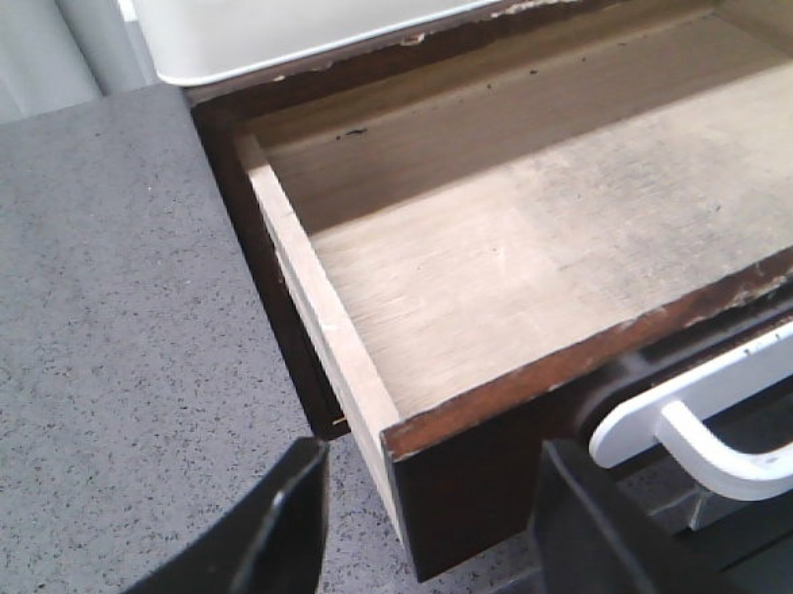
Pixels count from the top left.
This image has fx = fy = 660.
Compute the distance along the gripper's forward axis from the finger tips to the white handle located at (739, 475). around 47 millimetres
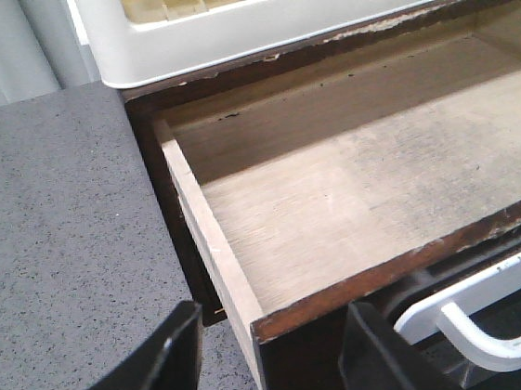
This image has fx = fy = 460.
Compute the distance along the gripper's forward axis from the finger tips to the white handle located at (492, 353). around 44 millimetres
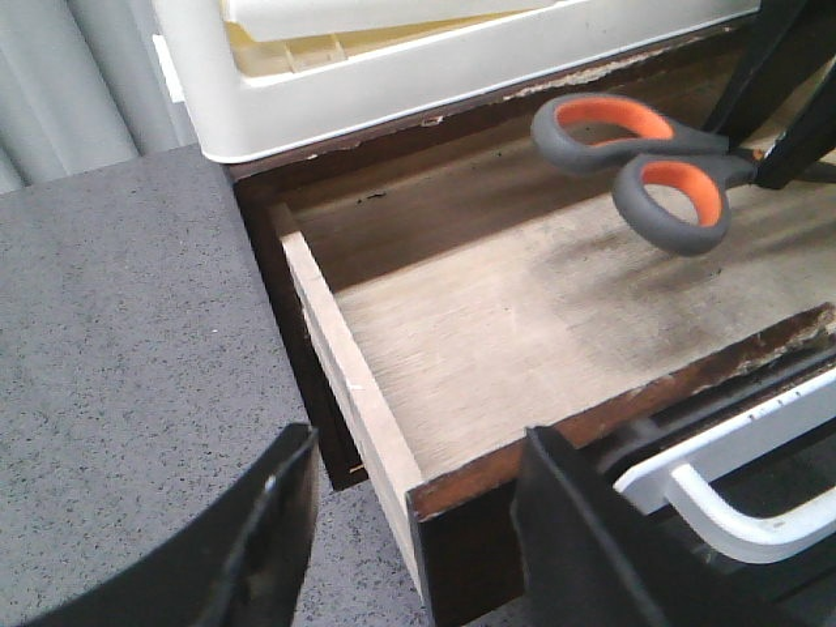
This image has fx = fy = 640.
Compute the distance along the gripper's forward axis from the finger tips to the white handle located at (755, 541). around 40 millimetres
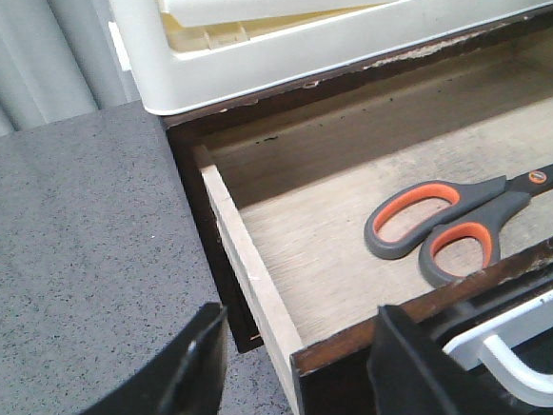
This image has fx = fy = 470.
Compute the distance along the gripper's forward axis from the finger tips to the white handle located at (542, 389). around 39 millimetres
